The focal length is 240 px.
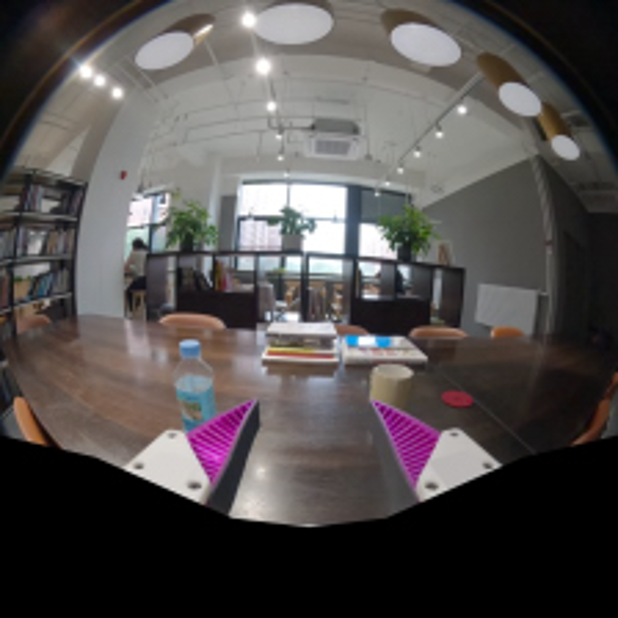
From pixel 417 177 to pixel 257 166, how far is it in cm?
435.1

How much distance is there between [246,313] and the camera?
190.3 centimetres

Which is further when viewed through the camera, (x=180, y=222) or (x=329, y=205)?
(x=329, y=205)

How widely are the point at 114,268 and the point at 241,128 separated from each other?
3797mm

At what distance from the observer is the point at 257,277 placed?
74.23 inches

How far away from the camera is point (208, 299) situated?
186.8 cm

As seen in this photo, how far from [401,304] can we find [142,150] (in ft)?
13.505

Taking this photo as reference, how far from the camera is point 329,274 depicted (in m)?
6.445

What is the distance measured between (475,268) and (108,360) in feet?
16.612

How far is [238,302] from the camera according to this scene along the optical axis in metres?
1.885

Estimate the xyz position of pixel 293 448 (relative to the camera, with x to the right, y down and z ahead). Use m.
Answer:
(-0.026, 0.226, 0.342)

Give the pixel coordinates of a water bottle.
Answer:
[197,384]

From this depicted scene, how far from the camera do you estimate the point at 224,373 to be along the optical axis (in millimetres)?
611

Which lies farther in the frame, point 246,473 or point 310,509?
point 246,473

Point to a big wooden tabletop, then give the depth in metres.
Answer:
[111,373], 0.475 metres

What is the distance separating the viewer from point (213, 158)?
513.4 centimetres

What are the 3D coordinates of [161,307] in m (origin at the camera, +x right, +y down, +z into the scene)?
(-1.435, -0.006, 2.019)

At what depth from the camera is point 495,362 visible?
69.8cm

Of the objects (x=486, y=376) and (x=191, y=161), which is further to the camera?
(x=191, y=161)
